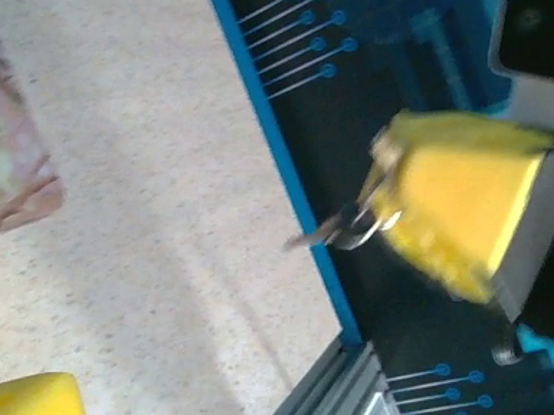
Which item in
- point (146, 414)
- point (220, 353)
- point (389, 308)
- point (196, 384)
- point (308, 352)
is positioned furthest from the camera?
point (389, 308)

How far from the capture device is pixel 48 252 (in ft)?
1.333

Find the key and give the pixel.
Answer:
[347,226]

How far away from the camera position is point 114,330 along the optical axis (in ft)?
1.418

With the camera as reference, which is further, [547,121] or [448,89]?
[448,89]

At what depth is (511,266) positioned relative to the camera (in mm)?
153

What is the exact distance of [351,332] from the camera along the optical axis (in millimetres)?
777

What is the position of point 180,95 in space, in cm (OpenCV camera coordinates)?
(-10.0, -11.8, 59.5)

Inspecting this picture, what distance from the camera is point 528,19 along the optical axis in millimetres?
196

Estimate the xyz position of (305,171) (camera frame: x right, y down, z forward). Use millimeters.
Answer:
(41, -50, 772)

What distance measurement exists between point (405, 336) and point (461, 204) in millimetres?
653

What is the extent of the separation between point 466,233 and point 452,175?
0.016m

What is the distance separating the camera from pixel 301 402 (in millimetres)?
609

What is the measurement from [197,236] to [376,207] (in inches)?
15.86

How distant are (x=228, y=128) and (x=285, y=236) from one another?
14.7cm

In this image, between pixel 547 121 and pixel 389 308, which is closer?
pixel 547 121

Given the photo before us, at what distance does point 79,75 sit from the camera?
483mm

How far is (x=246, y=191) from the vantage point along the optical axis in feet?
2.114
